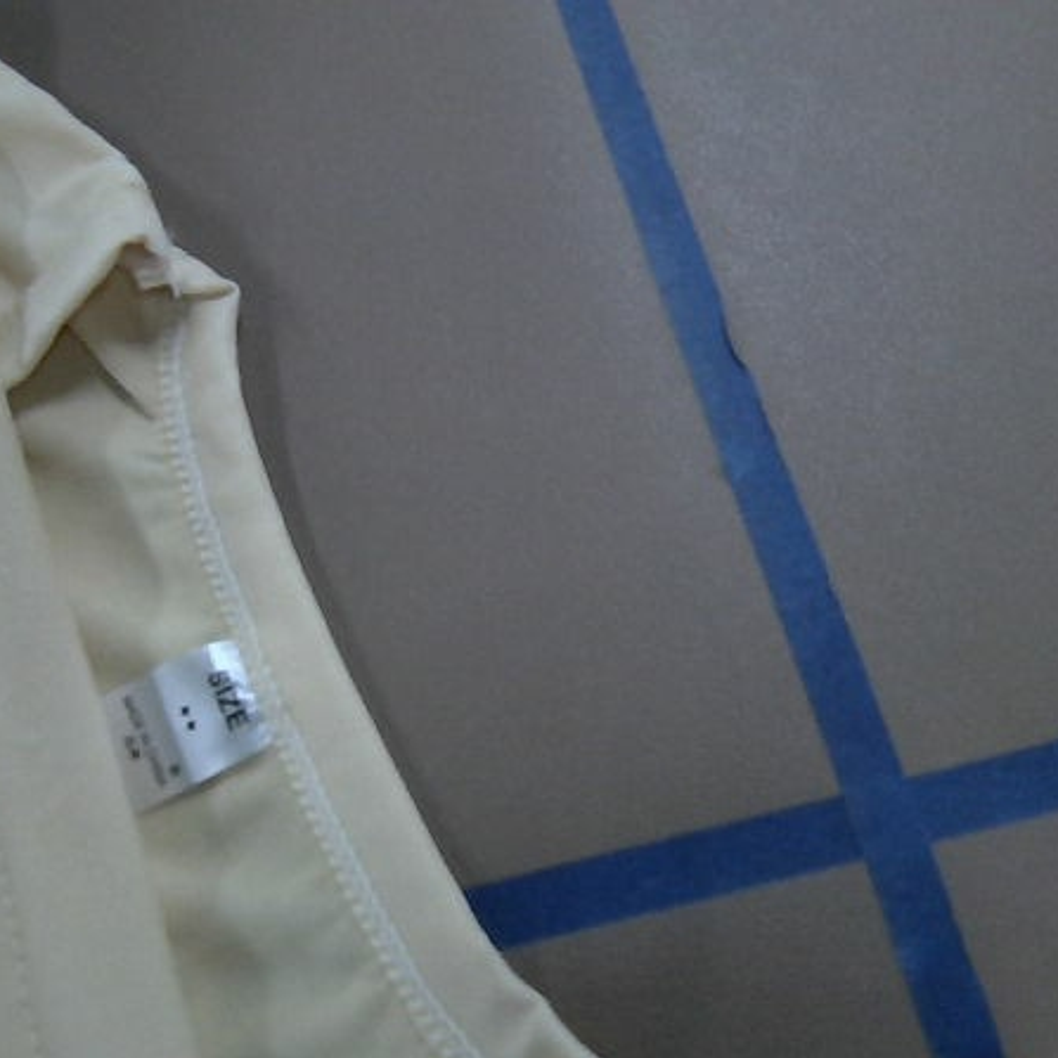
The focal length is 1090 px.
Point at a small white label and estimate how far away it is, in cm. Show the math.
Pixel: (185, 723)
Edge pixels: (120, 752), (252, 694)
Apparent span = √((252 − 120)² + (752 − 694)²) = 144 px
Physical span ≈ 2.4 cm
Depth = focal length × physical span ÷ apparent span = 1090 × 2.4 ÷ 144 = 18.2 cm
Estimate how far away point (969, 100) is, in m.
0.202
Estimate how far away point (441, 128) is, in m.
0.214
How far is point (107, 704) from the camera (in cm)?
18.6
